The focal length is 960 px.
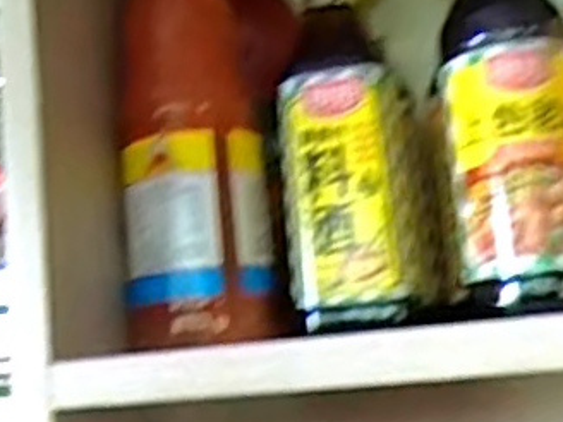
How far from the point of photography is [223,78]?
0.53 metres

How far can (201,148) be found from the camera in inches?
19.40

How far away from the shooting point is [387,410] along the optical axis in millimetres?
581

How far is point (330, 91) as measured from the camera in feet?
1.66

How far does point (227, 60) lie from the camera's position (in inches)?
21.11

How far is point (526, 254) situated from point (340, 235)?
9.1 cm

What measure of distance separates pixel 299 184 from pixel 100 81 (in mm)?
123

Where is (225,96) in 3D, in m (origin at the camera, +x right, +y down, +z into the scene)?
(-0.031, -0.063, 0.524)

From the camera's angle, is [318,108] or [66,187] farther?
[318,108]

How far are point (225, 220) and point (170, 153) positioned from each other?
1.82 inches

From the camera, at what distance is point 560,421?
580mm

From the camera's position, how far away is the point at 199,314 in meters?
0.47

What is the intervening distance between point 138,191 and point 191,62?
8.2 cm

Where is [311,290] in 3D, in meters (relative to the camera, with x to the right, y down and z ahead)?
(0.015, 0.041, 0.488)

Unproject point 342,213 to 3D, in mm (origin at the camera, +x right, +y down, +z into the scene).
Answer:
(31, 1, 489)

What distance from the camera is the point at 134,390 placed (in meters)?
0.40

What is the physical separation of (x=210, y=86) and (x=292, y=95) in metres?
0.05

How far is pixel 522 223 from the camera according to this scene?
0.45 m

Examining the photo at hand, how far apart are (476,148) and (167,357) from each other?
0.18m

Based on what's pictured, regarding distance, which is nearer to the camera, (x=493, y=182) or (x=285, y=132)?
(x=493, y=182)

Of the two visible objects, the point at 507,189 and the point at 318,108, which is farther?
the point at 318,108
